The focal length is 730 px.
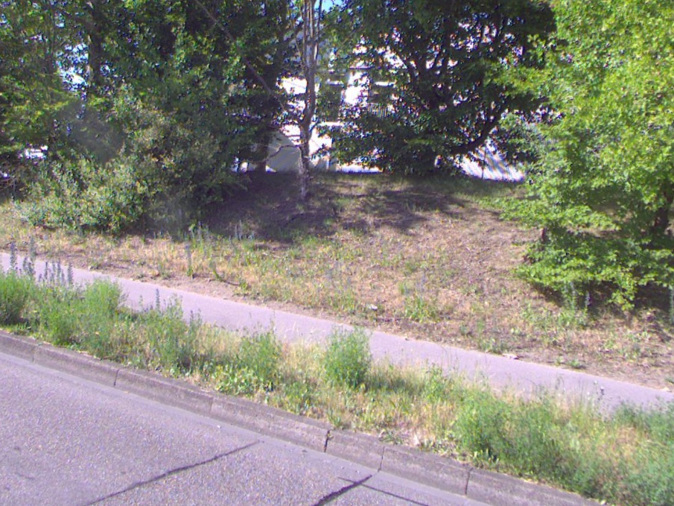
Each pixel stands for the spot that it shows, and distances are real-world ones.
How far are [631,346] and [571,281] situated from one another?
101 centimetres

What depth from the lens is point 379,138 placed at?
51.4ft

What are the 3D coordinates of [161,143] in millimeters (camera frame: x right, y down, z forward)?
(-3363, -2010, 13690)

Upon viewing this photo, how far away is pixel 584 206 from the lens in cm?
1067

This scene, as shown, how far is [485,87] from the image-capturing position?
14.6 m

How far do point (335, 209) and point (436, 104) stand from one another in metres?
4.48

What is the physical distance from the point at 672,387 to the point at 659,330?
60.4 inches

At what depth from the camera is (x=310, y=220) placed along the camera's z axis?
1363cm

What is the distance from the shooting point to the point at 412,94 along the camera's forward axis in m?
15.9

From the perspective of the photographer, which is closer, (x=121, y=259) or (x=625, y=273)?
(x=625, y=273)

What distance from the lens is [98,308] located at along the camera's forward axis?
763cm

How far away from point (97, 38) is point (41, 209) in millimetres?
4460

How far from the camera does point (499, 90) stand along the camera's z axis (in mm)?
14131

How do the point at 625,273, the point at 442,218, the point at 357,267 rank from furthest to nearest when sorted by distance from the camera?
the point at 442,218 > the point at 357,267 > the point at 625,273

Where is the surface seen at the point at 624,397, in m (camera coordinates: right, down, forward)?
(2.79, 1.35, 7.65)

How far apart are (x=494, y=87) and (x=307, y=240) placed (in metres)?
4.57

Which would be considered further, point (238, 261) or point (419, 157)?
point (419, 157)

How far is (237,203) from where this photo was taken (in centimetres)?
1464

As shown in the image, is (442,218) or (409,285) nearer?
(409,285)

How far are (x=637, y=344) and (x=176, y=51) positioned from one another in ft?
38.5

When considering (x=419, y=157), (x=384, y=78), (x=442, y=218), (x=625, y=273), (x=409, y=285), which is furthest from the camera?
(x=419, y=157)

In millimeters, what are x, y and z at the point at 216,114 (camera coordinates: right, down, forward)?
(-2478, -2727, 14750)

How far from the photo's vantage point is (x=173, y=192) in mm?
13741
